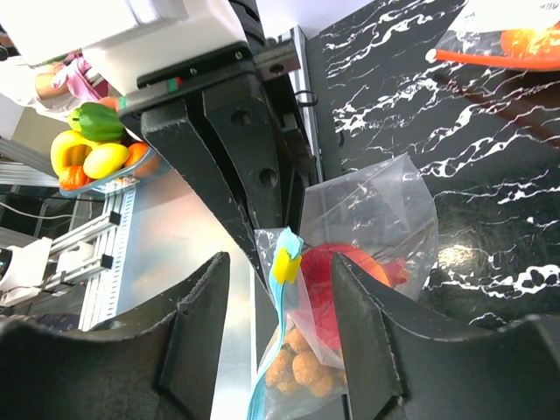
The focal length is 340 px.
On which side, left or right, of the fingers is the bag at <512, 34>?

right

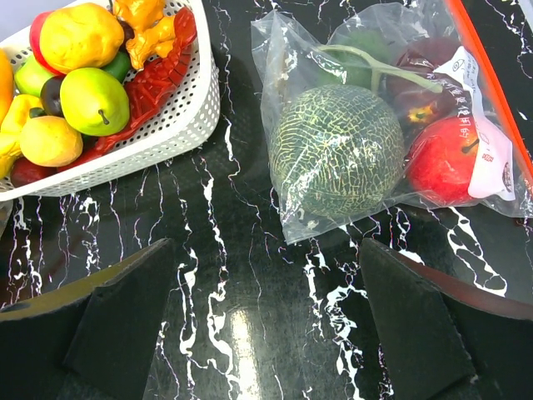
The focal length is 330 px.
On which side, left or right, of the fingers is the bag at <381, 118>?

right

